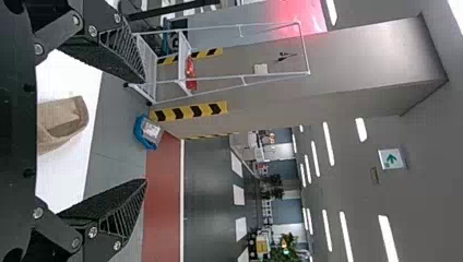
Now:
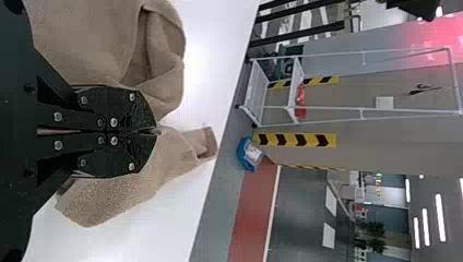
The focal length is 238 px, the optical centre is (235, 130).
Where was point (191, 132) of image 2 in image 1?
[59, 100]
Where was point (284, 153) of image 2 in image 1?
[183, 126]
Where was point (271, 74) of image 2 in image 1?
[159, 49]
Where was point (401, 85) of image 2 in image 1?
[271, 54]
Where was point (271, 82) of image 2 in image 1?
[160, 57]
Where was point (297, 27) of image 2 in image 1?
[181, 0]
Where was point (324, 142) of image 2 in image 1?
[217, 110]
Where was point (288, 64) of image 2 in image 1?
[175, 39]
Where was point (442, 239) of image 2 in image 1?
[318, 175]
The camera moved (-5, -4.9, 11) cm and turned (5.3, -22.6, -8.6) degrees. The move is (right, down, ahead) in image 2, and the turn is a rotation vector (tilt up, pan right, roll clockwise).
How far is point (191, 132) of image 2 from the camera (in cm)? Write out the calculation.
Match in image 1: (59, 100)
Lens distortion: small
Without the rotation = (59, 100) rotated by (-5.3, 22.6, 8.6) degrees = (180, 110)
Parallax in y = 110 - 132 = -22 px
Pixels from centre = 110 - 130 = -20 px
Depth = (focal length × move down - pixels from centre × move ahead) / parallax = (238 × (-4.9) - (-20) × 11) / (-22) = (-1166.2 - (-220)) / (-22) = -946.2 / (-22) = 43.0 cm
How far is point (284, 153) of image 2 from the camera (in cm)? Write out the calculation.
Match in image 1: (183, 126)
Lens distortion: small
Without the rotation = (183, 126) rotated by (-5.3, 22.6, 8.6) degrees = (277, 148)
Parallax in x = 277 - 284 = -7 px, too small to triangulate
Depth by eye ≈ 253.9 cm
